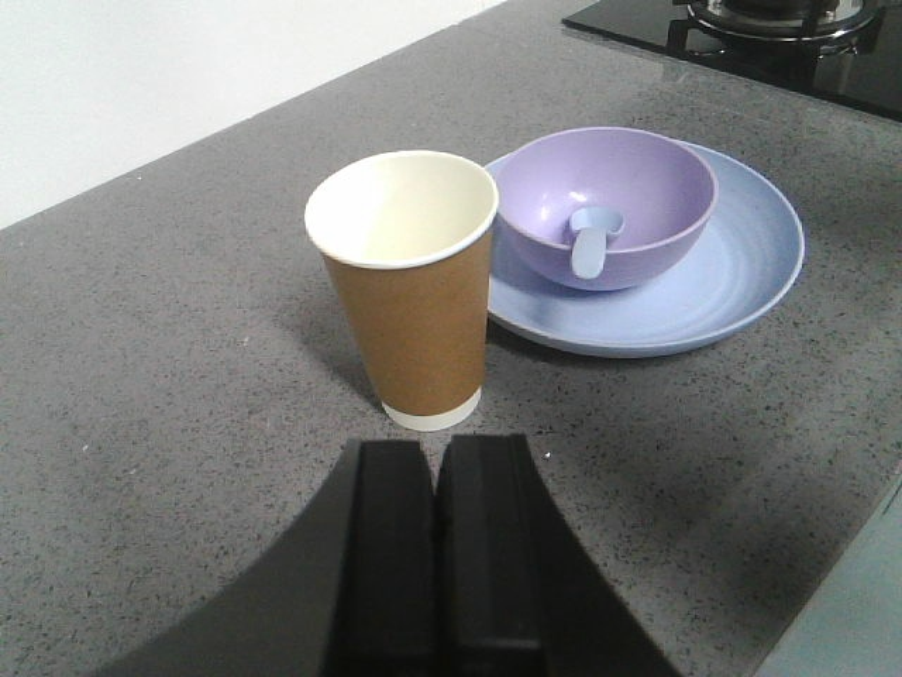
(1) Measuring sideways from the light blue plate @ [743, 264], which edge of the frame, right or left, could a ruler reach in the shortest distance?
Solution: Right
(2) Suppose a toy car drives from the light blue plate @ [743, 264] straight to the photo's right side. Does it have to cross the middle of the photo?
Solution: No
